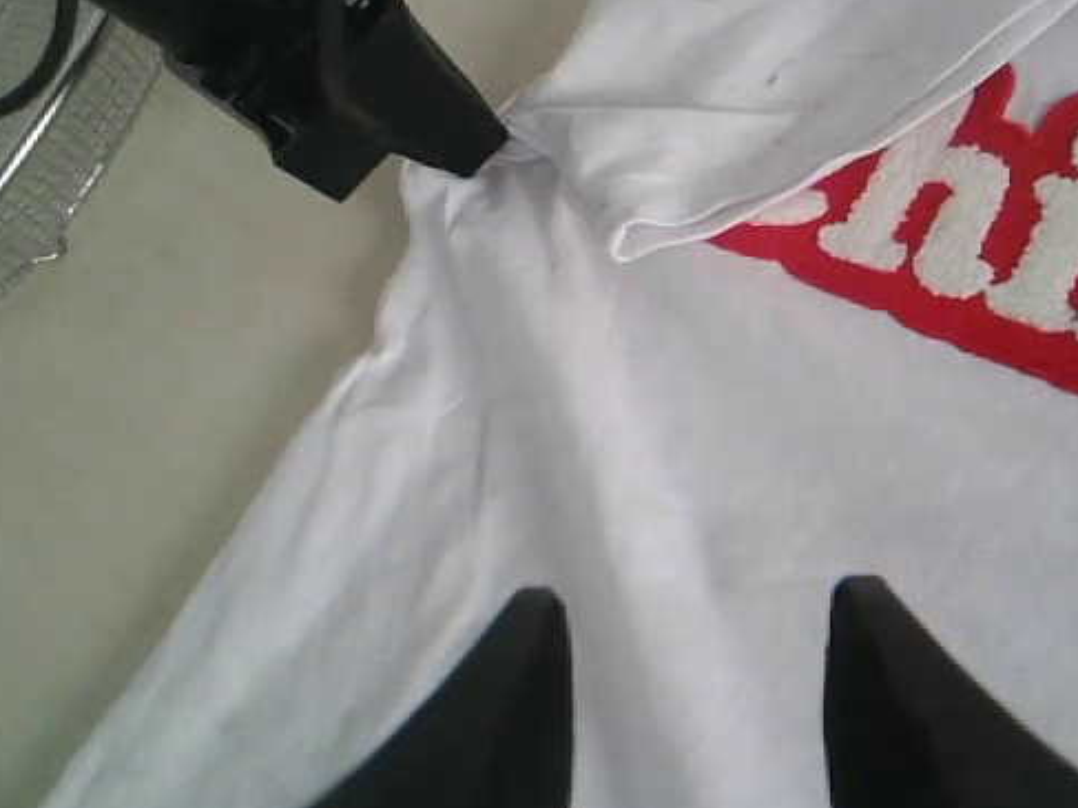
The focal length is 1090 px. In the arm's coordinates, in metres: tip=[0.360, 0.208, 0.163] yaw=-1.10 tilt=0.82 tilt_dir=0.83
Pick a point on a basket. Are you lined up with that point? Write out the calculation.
Basket: at (52, 175)
Where the gripper would land, going straight down: (918, 761)
Error right in the picture: about -0.316 m
Error up in the picture: about 0.216 m
Picture right, in the arm's axes = (cos(yaw), sin(yaw)) = (cos(-1.10), sin(-1.10)) = (0.454, -0.891)
Picture up, in the arm's axes = (-sin(yaw), cos(yaw)) = (0.891, 0.454)
Move = error right * picture right + error up * picture up = -0.316 * (0.454, -0.891) + 0.216 * (0.891, 0.454) = (0.049, 0.380) m
Goal = tip + move = (0.360, 0.208) + (0.049, 0.380) = (0.409, 0.588) m
Length of the move = sqrt(0.049^2 + 0.380^2) = 0.383 m
Lined up (within 0.02 m)? 0.383 >= 0.02, so no
